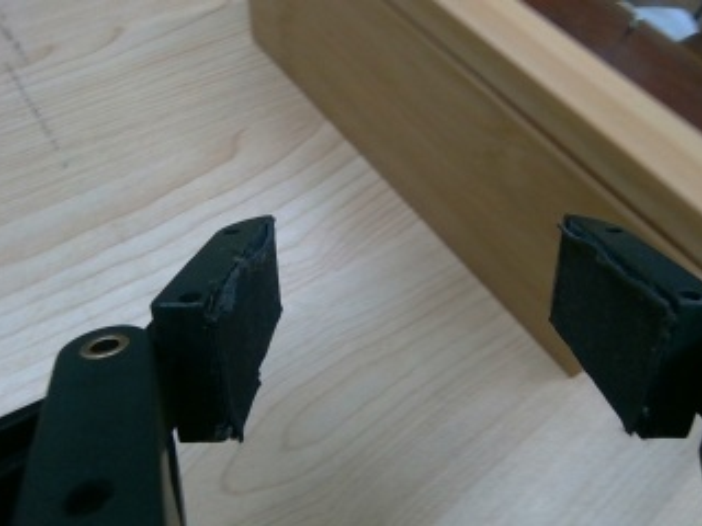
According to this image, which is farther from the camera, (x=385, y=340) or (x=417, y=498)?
(x=385, y=340)

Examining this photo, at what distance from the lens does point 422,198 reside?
196mm

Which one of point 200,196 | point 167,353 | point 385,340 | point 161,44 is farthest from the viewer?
point 161,44

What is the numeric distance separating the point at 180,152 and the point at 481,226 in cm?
13.4

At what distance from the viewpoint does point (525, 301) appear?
172 millimetres

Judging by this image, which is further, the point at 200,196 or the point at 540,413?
the point at 200,196

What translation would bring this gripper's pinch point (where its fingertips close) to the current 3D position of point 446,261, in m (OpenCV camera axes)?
(0.021, -0.003, 0.083)

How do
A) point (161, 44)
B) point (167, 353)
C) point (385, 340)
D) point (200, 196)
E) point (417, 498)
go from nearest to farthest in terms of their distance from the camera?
1. point (167, 353)
2. point (417, 498)
3. point (385, 340)
4. point (200, 196)
5. point (161, 44)

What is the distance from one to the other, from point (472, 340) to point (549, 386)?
0.106ft

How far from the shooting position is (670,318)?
0.065 meters

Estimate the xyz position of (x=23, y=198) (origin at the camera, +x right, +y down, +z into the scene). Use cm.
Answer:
(-12.9, -2.6, 19.6)

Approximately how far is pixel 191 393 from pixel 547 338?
138 mm

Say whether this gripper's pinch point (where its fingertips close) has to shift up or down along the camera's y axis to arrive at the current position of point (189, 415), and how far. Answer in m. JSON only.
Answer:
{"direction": "down", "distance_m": 0.022}

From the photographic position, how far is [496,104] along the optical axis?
0.462ft

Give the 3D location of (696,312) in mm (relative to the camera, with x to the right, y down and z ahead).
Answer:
(49, 7, 63)

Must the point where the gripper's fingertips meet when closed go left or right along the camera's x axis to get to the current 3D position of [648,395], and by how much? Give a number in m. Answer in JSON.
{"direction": "right", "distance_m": 0.027}

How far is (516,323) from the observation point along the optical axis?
0.182 meters

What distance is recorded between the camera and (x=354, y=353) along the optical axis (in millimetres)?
172

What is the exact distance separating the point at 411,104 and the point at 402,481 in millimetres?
131

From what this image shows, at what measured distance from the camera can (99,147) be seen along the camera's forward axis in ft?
0.696

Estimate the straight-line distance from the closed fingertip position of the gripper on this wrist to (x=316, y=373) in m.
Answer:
0.074

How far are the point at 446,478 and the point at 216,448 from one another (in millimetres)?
74

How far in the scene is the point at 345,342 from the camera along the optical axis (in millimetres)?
174

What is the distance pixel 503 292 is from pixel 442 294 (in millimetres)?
24

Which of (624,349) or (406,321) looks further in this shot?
(406,321)

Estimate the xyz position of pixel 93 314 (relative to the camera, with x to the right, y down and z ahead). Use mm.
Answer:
(-90, 18, 174)

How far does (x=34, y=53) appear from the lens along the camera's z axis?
0.239 m
